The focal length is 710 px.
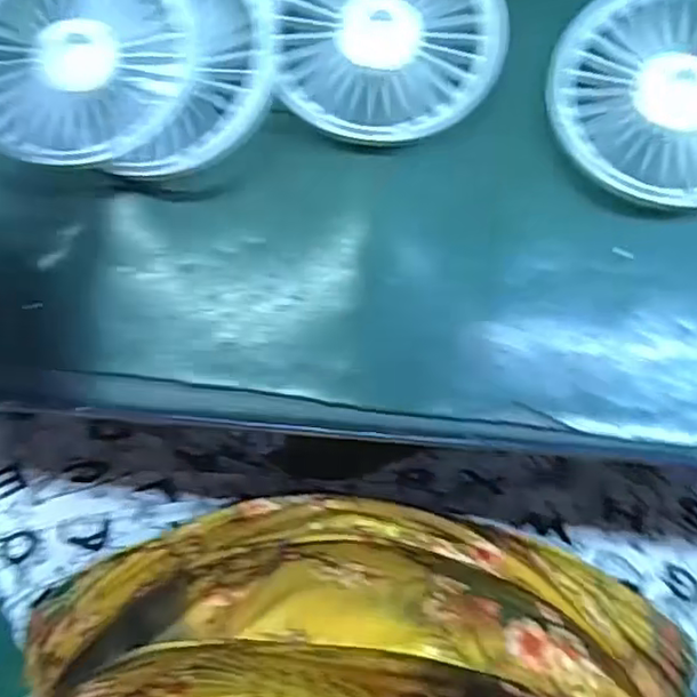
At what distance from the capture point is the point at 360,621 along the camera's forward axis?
288mm

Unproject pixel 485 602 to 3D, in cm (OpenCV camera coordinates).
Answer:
(5.7, 10.8, 30.7)

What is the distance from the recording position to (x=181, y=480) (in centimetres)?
46.0

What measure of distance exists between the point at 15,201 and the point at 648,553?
404 millimetres

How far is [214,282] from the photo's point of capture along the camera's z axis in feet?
0.912

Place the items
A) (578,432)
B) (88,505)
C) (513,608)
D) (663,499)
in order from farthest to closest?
(663,499), (88,505), (513,608), (578,432)

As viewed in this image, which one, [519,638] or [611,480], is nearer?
[519,638]

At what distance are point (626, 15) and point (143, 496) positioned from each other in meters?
0.364

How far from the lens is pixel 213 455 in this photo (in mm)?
484

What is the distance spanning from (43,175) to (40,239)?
0.092 feet

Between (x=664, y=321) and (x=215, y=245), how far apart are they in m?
0.174

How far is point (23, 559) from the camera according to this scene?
421 mm

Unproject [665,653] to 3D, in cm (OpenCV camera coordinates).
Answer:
(18.1, 17.5, 42.3)

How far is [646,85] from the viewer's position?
0.280m

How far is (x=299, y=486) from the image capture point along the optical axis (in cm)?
48.8

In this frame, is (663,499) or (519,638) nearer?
(519,638)

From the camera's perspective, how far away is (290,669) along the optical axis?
0.237 meters

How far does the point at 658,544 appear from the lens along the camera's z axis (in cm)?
45.1

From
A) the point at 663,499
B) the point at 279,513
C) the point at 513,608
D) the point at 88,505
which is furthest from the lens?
the point at 663,499

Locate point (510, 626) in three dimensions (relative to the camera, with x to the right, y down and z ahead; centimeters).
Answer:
(6.6, 11.5, 29.8)

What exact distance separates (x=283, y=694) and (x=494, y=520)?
0.842 ft

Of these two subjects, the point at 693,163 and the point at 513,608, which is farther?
the point at 513,608

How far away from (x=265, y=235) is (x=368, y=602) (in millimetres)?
157
